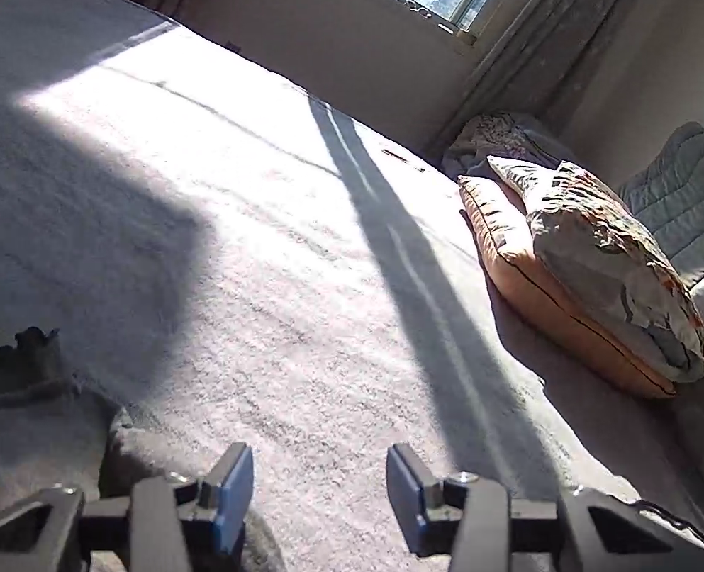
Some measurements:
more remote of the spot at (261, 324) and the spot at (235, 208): spot at (235, 208)
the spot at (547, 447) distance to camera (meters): 0.500
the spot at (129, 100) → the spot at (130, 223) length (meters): 0.363
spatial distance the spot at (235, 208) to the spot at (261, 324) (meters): 0.204
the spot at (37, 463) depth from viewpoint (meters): 0.203
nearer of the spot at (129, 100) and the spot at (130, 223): spot at (130, 223)
